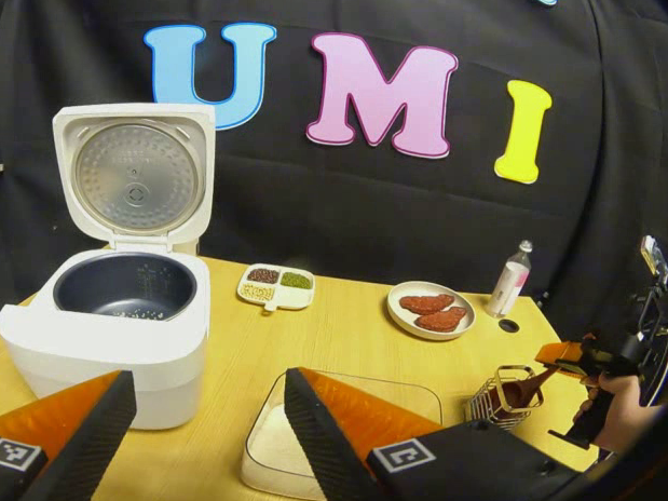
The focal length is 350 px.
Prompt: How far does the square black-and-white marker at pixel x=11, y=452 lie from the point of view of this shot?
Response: 46 millimeters

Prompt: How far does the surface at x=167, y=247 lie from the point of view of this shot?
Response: 496 millimeters

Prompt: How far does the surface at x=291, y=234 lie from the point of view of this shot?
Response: 865 millimeters

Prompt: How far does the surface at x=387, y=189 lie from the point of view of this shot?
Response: 832 millimeters

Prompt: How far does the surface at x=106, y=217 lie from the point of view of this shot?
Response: 448 millimeters

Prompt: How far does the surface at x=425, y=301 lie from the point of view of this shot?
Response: 761 millimeters

